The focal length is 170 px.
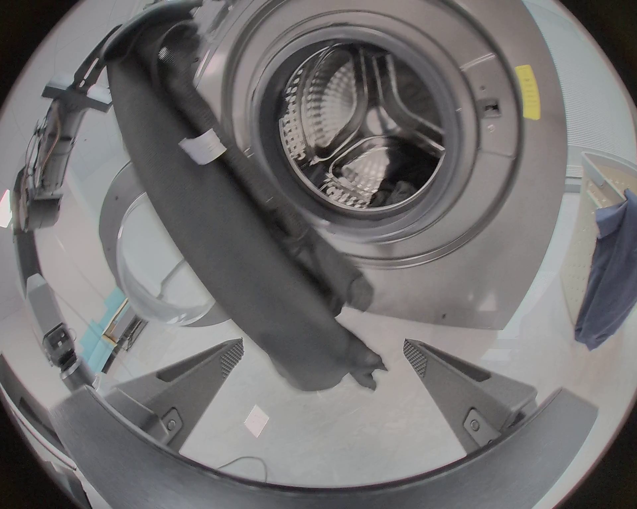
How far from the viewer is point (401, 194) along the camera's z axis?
0.320 metres

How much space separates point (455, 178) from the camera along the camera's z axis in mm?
159

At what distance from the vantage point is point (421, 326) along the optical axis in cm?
33.5

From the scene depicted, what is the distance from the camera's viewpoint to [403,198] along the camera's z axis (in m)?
0.318

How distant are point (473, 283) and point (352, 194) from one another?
1.502 ft

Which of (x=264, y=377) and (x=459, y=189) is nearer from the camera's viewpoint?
(x=459, y=189)

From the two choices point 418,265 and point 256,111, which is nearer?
point 256,111

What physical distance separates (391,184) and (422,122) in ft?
0.596

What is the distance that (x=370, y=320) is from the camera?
410 millimetres

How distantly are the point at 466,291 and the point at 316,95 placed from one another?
598mm

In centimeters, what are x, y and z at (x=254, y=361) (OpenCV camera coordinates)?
(-18.6, 31.4, 43.6)

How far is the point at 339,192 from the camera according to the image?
569 millimetres

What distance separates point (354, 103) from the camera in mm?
354

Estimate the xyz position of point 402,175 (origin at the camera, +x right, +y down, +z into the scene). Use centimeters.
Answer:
(24.6, -23.1, 44.7)

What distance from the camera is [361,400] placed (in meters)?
0.271

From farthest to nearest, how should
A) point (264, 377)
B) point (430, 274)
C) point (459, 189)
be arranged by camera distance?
1. point (264, 377)
2. point (430, 274)
3. point (459, 189)

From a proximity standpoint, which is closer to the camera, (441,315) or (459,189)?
(459,189)

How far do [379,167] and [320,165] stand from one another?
0.636 feet

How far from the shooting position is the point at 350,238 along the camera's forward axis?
0.324 metres

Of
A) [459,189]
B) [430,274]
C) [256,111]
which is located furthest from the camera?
[430,274]

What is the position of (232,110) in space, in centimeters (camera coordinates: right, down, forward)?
(-15.4, -25.7, 23.2)

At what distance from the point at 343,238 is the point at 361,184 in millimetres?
310

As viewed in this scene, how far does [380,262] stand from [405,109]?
1.229 ft
